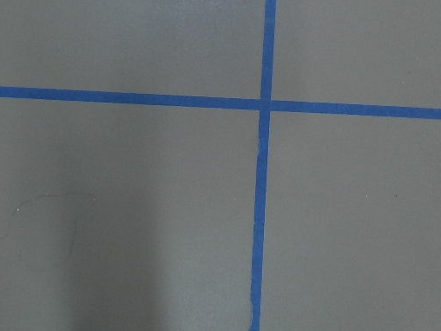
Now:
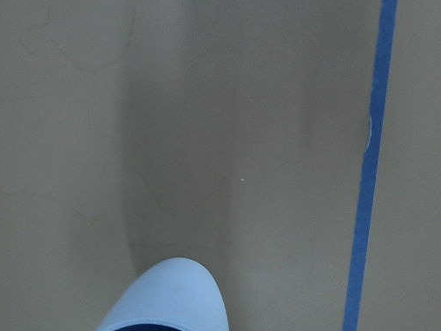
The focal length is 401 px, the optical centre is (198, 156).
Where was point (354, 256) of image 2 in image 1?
out of view
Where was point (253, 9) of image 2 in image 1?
[164, 224]
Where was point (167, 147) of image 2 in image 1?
[101, 328]
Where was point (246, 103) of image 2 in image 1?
[162, 294]
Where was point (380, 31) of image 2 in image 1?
[256, 240]
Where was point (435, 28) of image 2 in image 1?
[293, 238]
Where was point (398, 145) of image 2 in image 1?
[274, 322]
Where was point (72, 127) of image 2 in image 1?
[25, 314]
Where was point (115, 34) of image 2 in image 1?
[61, 243]
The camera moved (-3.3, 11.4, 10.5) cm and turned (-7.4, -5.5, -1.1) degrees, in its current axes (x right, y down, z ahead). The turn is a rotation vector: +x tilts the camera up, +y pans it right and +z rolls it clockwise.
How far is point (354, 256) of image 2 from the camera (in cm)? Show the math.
Same point in image 1: out of view, so can't triangulate
Depth by eye ≈ 28.5 cm
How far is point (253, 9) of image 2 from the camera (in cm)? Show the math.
Same point in image 1: (164, 224)
Lens distortion: small
Corrected for the turn = (164, 224) rotated by (7.4, 5.5, 1.1) degrees = (202, 171)
Parallax in y = 171 - 9 = 162 px
Pixels from centre = 171 - 156 = 15 px
Depth = (focal length · move down - pixels from centre · move ahead) / parallax = (401 · 11.4 - 15 · 10.5) / 162 = (4571.4 - 157.5) / 162 = 4413.9 / 162 = 27.2 cm
